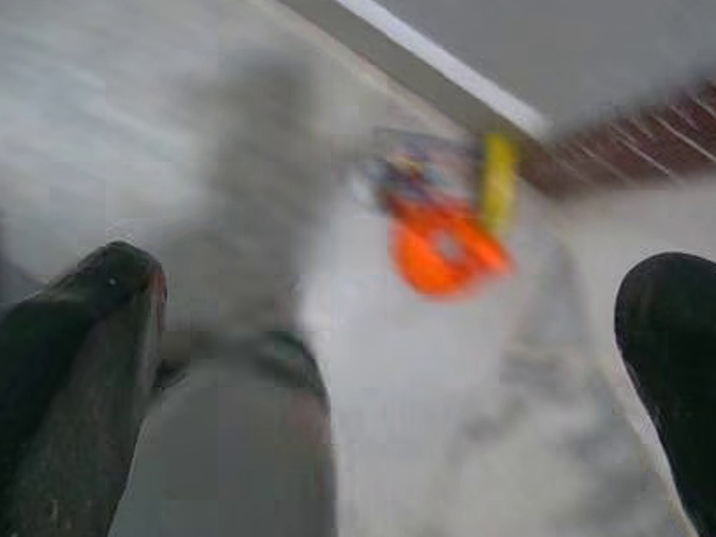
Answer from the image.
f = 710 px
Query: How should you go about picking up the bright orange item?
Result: Wait for a sharper view, then close the fingers gently around it without catching the things touching it.
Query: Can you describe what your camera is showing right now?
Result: The view is blurry, with dark gripper fingers at the left and right edges over a pale surface. A small cluster of colourful things, including a bright orange rounded item, a yellow strip and a multicoloured patterned item, lies above the middle. Toward the upper right there is a light strip, a grey area and a reddish-brown band.
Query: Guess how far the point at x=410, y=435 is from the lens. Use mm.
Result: 664
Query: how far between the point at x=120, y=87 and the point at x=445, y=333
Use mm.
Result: 364
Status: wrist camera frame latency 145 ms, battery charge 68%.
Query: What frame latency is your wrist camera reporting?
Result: The wrist camera is reporting a frame latency of 145 ms.
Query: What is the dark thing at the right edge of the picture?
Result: One of your gripper's fingers
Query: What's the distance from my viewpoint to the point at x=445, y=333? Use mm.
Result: 678
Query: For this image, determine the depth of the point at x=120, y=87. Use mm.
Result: 597
